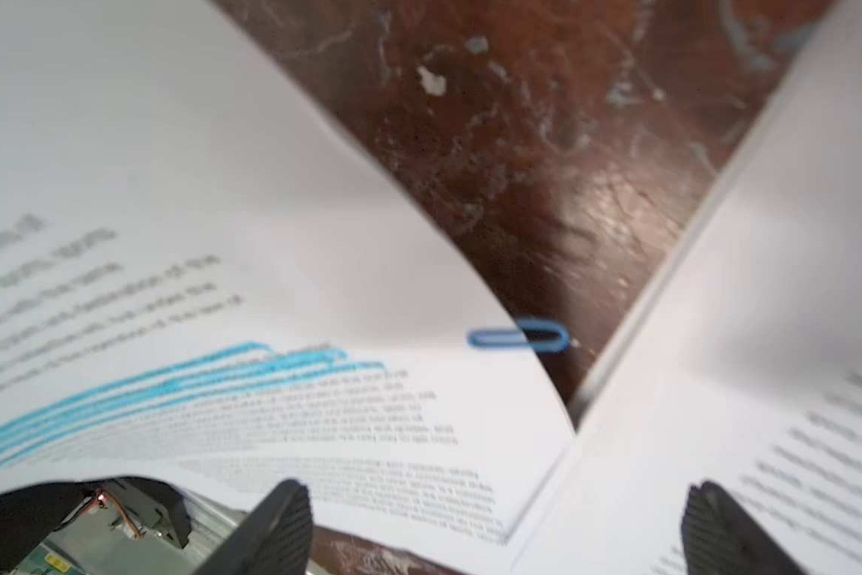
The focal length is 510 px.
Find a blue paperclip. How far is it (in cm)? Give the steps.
Location: (518, 339)
Edge pixels: (469, 332), (569, 337)
Span in the image = sqrt((569 - 469)**2 + (337 - 332)**2) = 100 px
Real span ~ 2.6 cm
Depth = focal length * real span / span in the image = 510 * 2.6 / 100 = 13.3 cm
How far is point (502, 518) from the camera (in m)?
0.172
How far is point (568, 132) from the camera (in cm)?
9.4
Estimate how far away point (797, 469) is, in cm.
11.1
